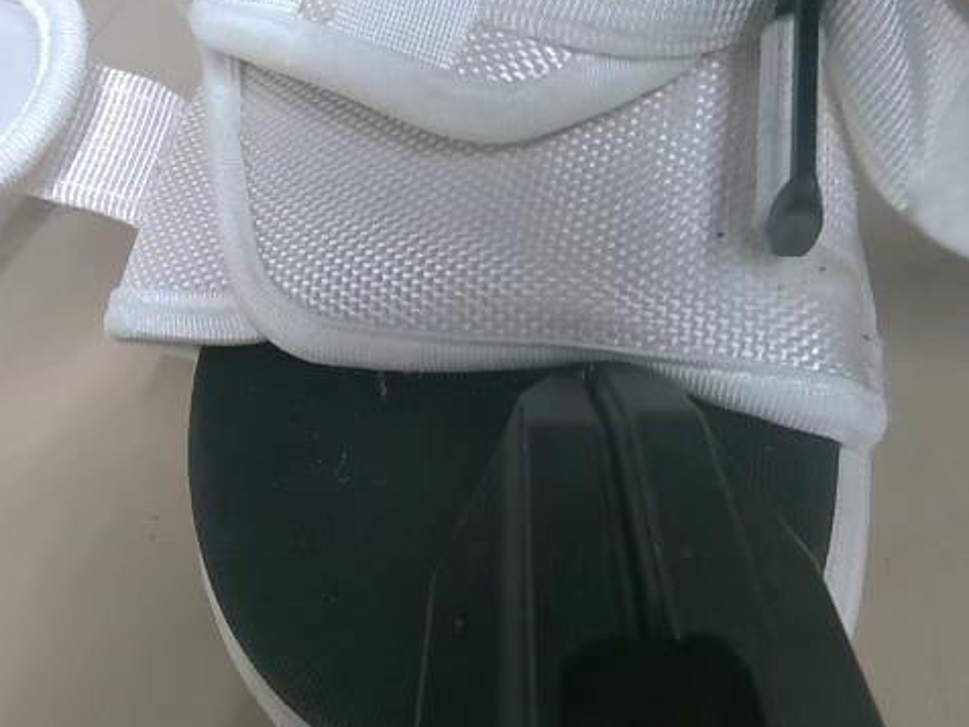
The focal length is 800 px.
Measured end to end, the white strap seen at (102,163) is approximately 2.4 centimetres.
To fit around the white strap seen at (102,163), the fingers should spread 1.5 centimetres.
